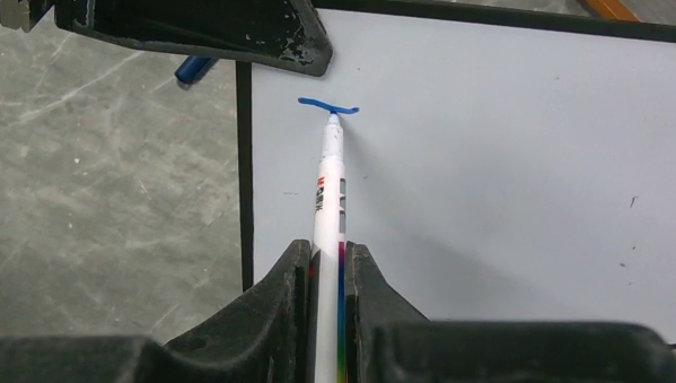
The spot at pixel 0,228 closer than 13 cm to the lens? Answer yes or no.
No
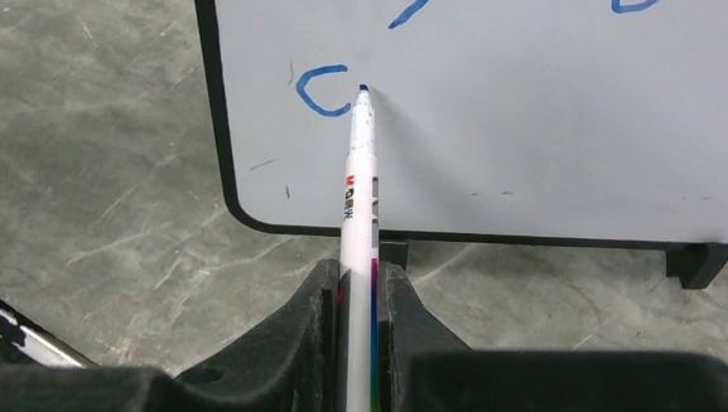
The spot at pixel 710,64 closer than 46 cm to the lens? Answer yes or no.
Yes
